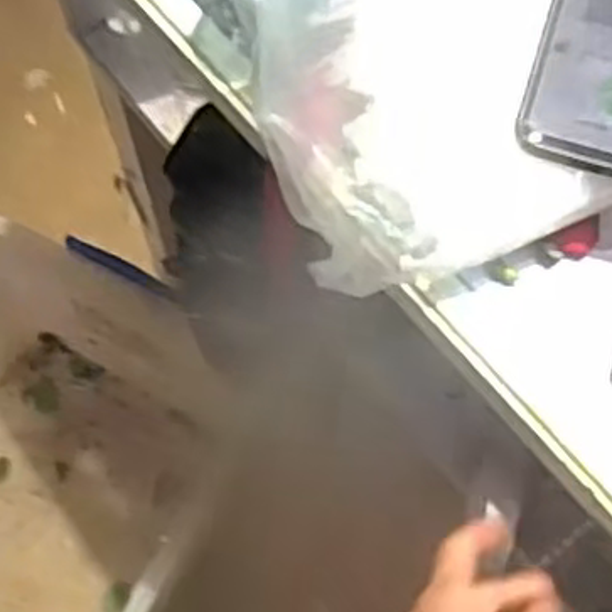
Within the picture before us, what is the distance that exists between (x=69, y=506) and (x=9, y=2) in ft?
2.530

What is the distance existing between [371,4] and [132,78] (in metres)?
0.278

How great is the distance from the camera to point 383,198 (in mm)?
524

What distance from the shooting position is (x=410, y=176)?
53.5 centimetres

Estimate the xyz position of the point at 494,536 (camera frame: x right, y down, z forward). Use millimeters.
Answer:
(93, 113, 546)

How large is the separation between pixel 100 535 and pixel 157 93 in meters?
0.664

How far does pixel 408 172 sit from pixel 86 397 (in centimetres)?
87.7

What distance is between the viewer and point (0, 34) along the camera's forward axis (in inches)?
61.26

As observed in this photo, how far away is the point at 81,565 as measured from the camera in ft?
4.115

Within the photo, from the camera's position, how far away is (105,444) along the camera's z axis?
130.0 centimetres

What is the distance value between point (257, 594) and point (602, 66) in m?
0.870

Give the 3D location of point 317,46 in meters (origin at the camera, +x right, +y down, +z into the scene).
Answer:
(0.006, -0.134, 0.543)

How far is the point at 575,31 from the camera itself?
51.5 cm

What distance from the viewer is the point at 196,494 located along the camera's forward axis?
4.099 feet

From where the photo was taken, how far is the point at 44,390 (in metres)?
1.332

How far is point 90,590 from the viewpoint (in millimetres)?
1246

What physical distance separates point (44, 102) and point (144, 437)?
513 mm

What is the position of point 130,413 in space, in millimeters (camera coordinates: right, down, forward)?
(-217, 132, 1336)
